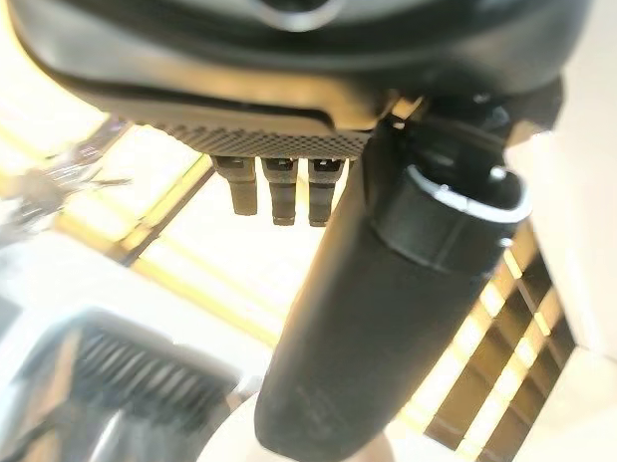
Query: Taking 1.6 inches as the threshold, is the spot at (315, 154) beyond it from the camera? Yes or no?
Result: yes
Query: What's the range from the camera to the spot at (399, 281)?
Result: 5.6 centimetres
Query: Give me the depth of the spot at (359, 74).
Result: 4.7 centimetres
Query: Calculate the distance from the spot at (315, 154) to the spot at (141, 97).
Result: 3.9 centimetres
